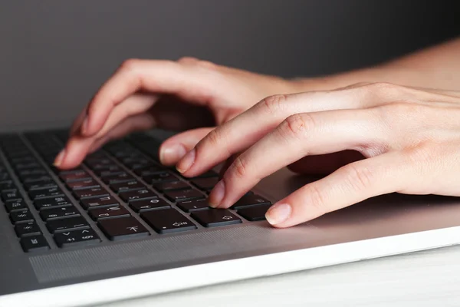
From the lens, the black key @ x=167, y=221 is about 13.1 inches away.
